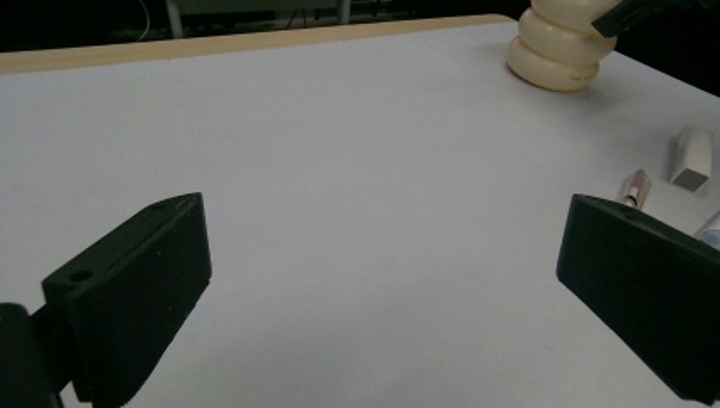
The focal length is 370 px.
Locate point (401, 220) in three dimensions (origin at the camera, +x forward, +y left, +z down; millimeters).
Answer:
(243, -29, 11)

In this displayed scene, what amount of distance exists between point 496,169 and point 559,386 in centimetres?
17.0

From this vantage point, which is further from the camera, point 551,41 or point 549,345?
point 551,41

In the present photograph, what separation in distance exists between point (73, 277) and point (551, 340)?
0.689ft

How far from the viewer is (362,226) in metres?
0.235

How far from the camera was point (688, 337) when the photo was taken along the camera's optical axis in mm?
67

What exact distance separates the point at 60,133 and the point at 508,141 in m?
0.358

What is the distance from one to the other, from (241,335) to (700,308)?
16.5 centimetres

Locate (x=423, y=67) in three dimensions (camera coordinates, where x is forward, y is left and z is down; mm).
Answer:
(426, -76, -158)

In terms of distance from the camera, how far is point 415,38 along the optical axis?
0.487m

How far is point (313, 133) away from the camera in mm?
303

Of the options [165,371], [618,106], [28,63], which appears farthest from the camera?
[618,106]

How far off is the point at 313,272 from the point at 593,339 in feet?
0.515

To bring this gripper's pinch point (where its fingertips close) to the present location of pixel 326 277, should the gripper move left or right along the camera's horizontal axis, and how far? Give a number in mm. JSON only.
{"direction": "left", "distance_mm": 28}

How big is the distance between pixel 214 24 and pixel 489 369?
211.1 cm

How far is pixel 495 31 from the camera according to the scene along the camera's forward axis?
546 mm

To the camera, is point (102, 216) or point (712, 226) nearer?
point (102, 216)

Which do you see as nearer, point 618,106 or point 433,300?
point 433,300

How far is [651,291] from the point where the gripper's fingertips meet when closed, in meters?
0.063

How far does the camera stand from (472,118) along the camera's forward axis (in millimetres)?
354

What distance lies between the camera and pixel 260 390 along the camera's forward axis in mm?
158

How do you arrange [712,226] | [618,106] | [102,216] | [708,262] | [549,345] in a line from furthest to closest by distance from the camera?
[618,106], [712,226], [102,216], [549,345], [708,262]

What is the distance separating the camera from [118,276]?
5.8 cm

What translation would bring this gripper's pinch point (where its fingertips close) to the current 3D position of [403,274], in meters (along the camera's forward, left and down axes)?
(0.100, -0.015, 0.035)

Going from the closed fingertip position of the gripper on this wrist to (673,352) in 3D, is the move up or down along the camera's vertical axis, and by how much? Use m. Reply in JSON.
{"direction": "down", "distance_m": 0.022}

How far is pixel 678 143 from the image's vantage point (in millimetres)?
342

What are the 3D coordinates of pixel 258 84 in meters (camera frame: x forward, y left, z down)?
(0.350, 0.095, -0.113)
